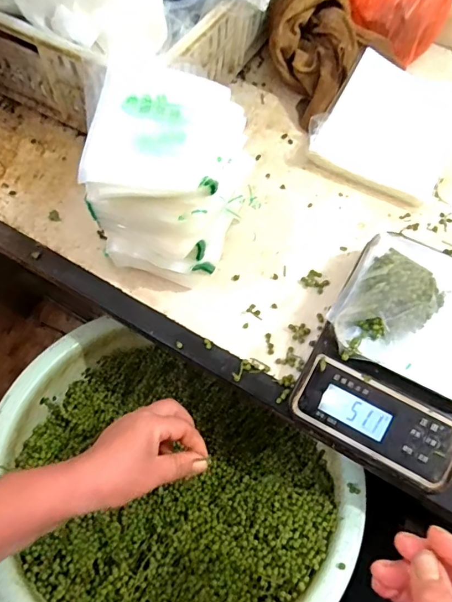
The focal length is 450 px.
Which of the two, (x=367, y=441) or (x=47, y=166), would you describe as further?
(x=47, y=166)

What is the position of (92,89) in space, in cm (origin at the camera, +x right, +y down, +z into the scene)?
(-11.9, -19.0, 39.9)

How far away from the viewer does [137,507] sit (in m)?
0.466

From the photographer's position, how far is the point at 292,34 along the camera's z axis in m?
0.580

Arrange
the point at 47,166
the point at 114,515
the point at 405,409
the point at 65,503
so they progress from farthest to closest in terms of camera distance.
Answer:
the point at 47,166 → the point at 114,515 → the point at 405,409 → the point at 65,503

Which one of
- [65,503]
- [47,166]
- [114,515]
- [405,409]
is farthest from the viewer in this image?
[47,166]

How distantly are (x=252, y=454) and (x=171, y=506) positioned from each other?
0.364 feet

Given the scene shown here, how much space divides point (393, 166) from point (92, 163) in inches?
14.66

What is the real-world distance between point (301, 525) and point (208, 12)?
551mm

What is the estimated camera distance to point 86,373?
557 millimetres

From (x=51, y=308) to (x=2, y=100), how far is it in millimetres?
468

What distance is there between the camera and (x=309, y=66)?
0.585 meters

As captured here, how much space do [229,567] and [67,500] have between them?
7.37 inches

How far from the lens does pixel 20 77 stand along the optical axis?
1.811 feet

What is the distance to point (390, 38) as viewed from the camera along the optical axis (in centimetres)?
62.6

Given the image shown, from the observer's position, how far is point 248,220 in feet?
1.692

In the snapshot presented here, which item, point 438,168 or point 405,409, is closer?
point 405,409

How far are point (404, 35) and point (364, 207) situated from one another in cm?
28.3

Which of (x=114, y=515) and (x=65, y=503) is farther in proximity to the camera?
(x=114, y=515)

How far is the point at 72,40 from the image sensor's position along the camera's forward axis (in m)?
0.473

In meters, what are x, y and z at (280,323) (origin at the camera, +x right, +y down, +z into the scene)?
(0.056, 0.023, 0.458)

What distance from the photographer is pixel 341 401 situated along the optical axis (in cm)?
40.6

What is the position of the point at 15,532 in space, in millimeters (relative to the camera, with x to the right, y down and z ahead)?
(-153, 168, 324)
